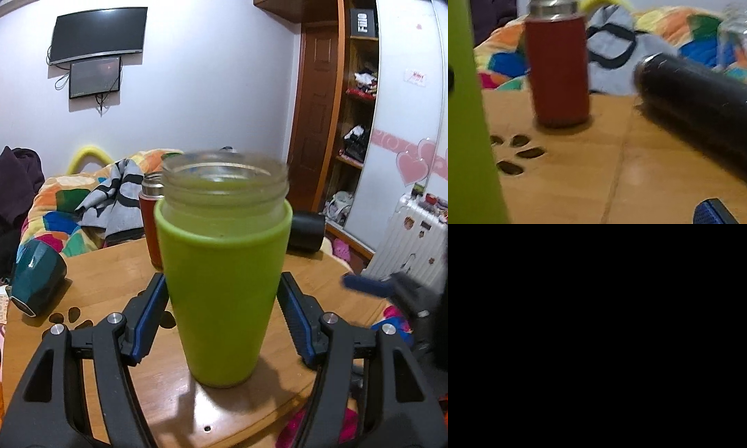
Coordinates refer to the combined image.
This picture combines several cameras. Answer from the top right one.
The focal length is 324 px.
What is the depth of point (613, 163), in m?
0.26
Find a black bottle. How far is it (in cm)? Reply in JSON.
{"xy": [729, 115], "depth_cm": 22.8}
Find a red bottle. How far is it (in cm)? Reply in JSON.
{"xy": [557, 64], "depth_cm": 29.9}
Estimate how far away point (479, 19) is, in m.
1.04
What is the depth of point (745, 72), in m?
0.27
